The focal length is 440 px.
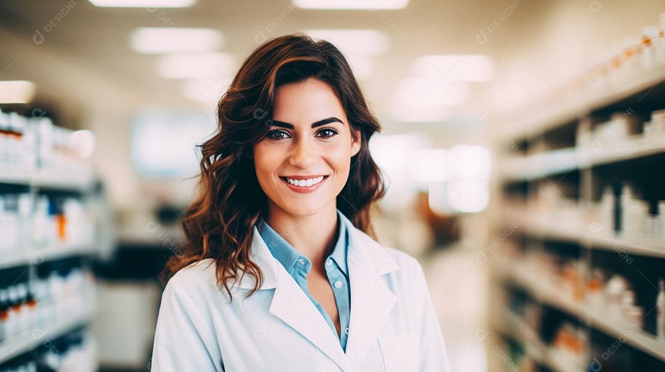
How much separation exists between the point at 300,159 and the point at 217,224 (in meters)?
0.40

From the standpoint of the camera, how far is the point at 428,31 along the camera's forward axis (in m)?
4.65

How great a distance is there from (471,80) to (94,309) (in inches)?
229

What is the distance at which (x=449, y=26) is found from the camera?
14.9 ft

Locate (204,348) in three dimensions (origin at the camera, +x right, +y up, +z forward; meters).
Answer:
(-0.34, -0.44, 1.17)

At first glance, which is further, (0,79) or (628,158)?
(0,79)

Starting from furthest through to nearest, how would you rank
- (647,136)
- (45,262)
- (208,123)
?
(208,123) > (45,262) > (647,136)

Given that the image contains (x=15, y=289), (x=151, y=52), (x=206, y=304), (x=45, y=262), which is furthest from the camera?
(x=151, y=52)

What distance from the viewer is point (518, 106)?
4.68 metres

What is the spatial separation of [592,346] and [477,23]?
126 inches

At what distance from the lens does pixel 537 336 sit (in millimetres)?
3486

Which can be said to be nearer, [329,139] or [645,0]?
[329,139]

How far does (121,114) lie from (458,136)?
7875 millimetres

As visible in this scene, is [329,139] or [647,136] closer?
[329,139]

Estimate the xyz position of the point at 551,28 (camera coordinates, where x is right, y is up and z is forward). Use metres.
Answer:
(2.02, 1.45, 4.02)

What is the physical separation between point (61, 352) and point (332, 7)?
136 inches

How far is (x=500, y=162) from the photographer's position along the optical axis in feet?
15.8

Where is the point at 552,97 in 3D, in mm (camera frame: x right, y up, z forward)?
(1650, 667, 3285)

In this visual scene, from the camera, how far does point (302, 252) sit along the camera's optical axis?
134 centimetres

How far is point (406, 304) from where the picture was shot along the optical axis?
4.36ft

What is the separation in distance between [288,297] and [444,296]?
20.0 feet

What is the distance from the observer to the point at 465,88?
23.7 ft

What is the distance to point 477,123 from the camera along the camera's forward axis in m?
10.7
